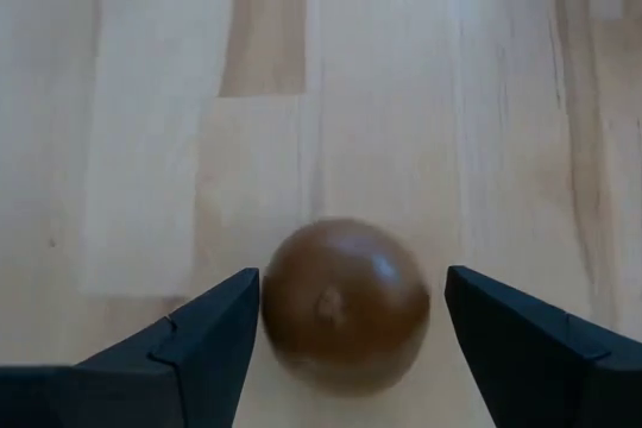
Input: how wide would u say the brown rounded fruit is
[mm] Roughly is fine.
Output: Approx. 42 millimetres
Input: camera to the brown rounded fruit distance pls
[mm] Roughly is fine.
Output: Approx. 85 millimetres
